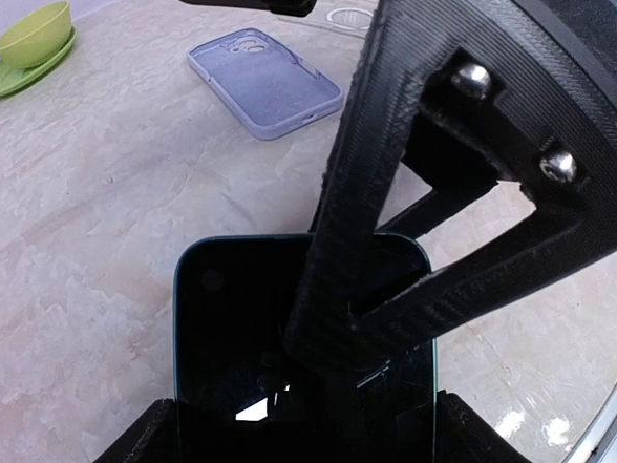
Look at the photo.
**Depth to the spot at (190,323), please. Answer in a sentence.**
The photo places the spot at (190,323) at a depth of 0.092 meters.

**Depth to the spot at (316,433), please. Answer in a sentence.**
The photo places the spot at (316,433) at a depth of 0.086 meters.

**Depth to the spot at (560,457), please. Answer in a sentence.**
The photo places the spot at (560,457) at a depth of 0.129 meters.

